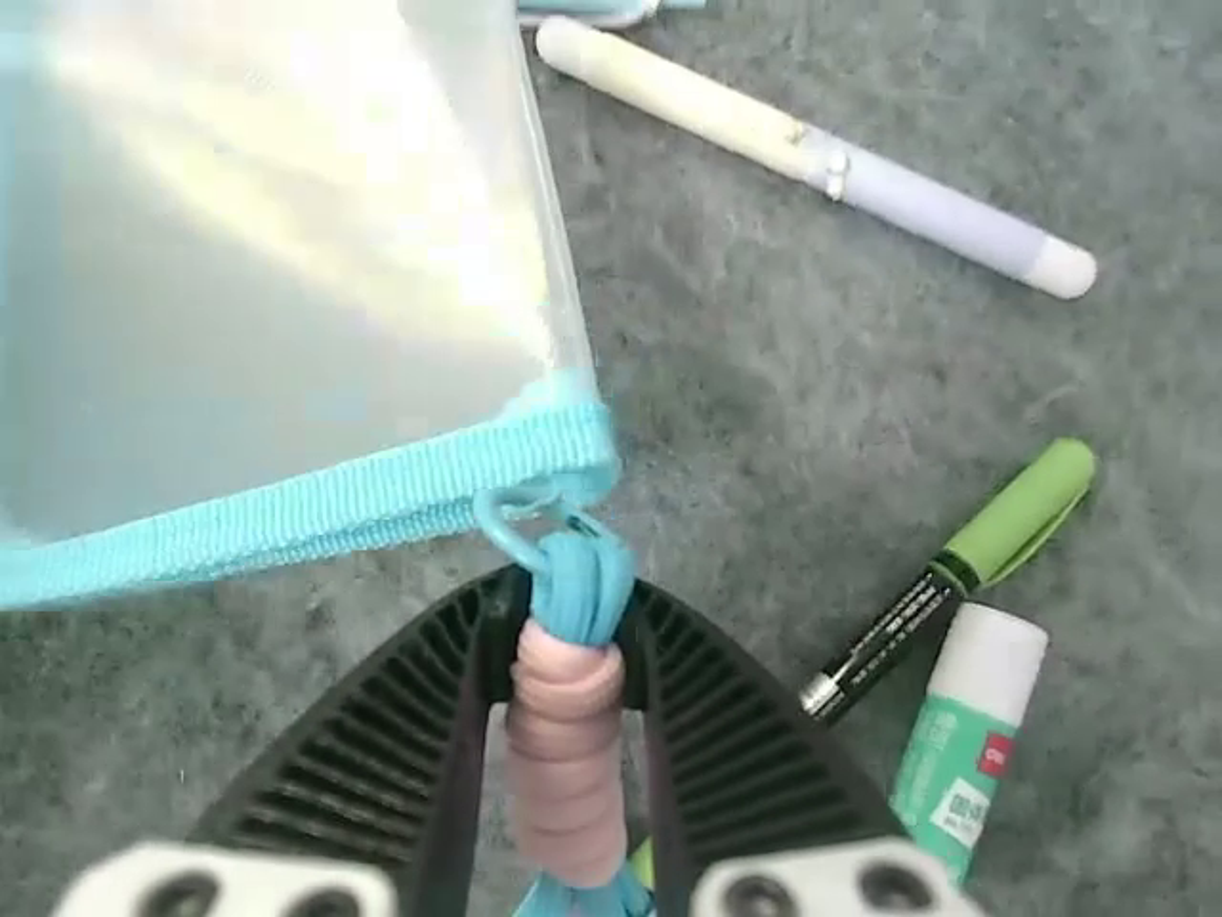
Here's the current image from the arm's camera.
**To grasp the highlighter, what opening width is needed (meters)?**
0.013

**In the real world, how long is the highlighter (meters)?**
0.152

